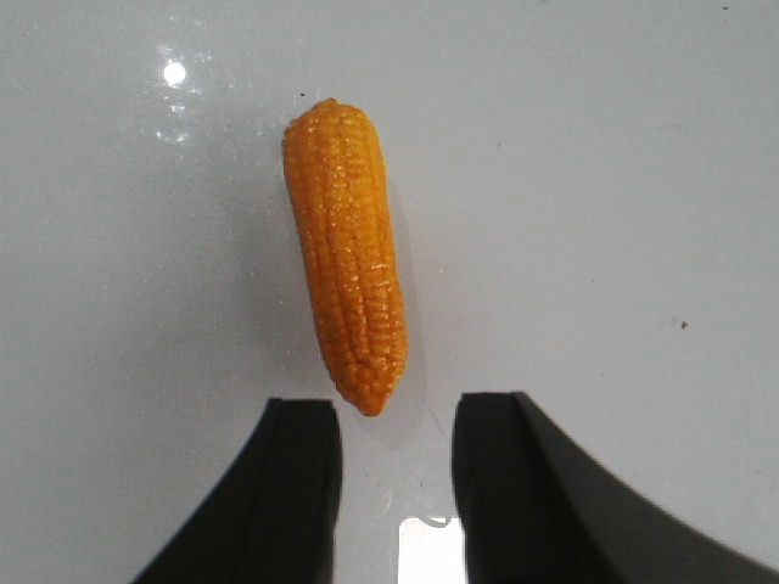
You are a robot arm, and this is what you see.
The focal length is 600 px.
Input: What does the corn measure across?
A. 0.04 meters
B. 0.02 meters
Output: A
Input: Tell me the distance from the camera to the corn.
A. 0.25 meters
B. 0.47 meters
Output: A
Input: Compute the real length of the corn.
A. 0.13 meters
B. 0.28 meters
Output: A
